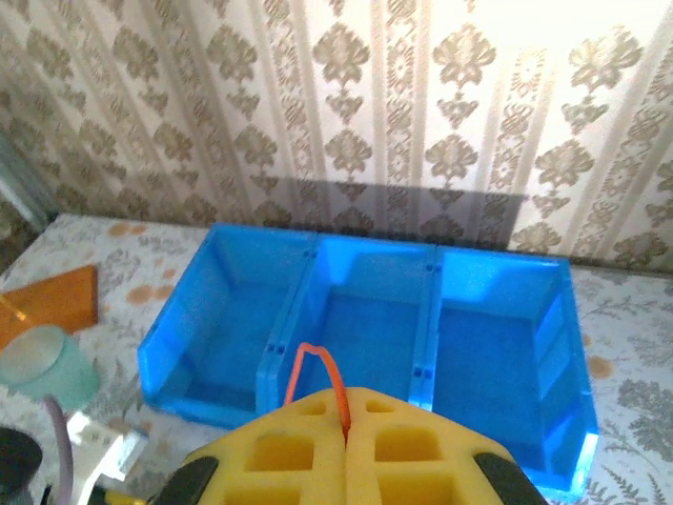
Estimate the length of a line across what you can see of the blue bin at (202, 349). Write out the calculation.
True size ≈ 24.6 cm
Edge pixels: (188, 418), (248, 228)
Apparent size = √((248 - 188)² + (418 - 228)²) = 199 px
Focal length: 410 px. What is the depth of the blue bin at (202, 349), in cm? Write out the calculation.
Distance = focal length × true size / apparent size = 410 × 24.6 / 199 = 50.7 cm
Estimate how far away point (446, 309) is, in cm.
57.4
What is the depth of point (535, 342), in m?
0.524
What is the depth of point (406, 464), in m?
0.061
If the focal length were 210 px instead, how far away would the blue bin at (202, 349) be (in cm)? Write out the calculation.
Distance = focal length × true size / apparent size = 210 × 24.6 / 199 = 26.0 cm
